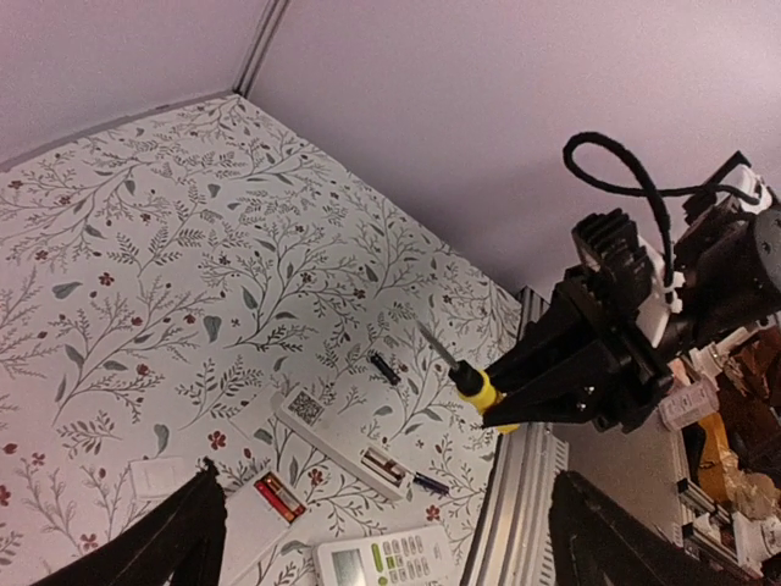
Prompt: Advance the TCP 6 centimetres along its approach direction: would it remain short of the white TCL remote?
Response: Yes.

Prompt: Advance the TCP 20 centimetres along its approach direction: would it remain short of the screwdriver?
Response: No.

Prompt: what in-plane offset gets the end effector aligned with the white TCL remote in the wrist cam view
Measure in cm.
Response: 2.6 centimetres right, 27.7 centimetres down.

Prompt: Would you say the screwdriver is left or right of the gripper?
Response: Right.

